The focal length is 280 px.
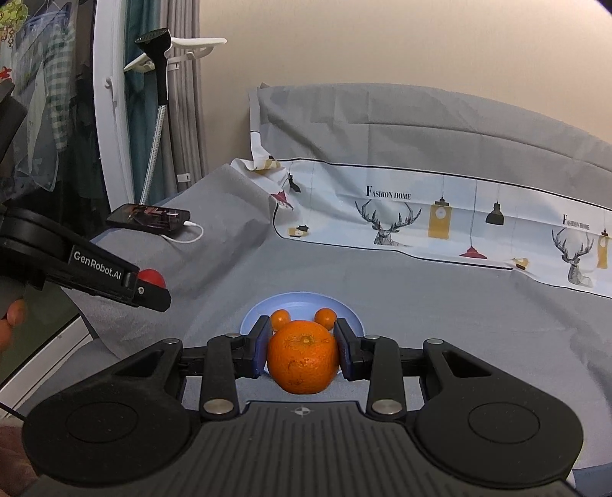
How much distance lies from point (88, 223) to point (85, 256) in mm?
1530

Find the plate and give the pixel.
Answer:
(354,317)

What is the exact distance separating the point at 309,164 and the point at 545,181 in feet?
2.273

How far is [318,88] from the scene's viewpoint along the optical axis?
73.9cm

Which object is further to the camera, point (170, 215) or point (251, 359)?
point (170, 215)

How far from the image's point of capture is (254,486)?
35mm

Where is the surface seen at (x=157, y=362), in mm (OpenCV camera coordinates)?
(-47, 34, 78)

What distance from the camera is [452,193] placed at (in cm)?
68.6

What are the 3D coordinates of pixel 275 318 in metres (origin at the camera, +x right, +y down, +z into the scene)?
(-0.047, 0.100, 0.454)

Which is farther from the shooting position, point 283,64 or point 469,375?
point 283,64

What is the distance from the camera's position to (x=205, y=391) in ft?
0.204

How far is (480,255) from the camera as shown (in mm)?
650

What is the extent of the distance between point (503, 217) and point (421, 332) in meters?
0.458

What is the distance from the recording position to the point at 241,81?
931 mm

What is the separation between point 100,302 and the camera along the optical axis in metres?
0.311

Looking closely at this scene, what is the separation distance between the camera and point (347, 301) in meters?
0.536

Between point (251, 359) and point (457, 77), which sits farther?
point (457, 77)

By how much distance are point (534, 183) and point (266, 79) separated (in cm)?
94.5
